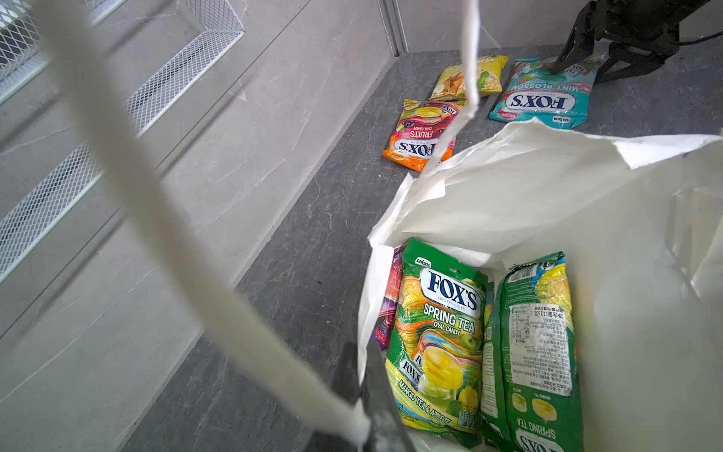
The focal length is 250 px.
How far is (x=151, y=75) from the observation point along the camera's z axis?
0.357 meters

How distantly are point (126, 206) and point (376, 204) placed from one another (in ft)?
1.265

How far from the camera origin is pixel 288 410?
0.355 meters

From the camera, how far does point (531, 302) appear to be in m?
0.189

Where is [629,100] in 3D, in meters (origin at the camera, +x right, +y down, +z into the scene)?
(0.408, -0.161, 0.384)

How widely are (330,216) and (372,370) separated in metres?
0.436

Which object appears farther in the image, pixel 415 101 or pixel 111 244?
pixel 415 101

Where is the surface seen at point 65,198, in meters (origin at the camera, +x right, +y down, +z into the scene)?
(-0.301, -0.014, 0.257)

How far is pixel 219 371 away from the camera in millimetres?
428

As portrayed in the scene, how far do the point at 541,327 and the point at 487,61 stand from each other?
0.471m

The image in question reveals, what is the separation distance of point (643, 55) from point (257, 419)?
70.5cm

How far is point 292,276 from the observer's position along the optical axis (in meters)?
0.466

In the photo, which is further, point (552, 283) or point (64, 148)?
point (64, 148)

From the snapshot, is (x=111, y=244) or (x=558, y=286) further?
(x=111, y=244)

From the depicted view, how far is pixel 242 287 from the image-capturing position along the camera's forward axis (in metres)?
0.501

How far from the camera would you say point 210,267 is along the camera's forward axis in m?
0.481

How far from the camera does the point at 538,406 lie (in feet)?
0.554
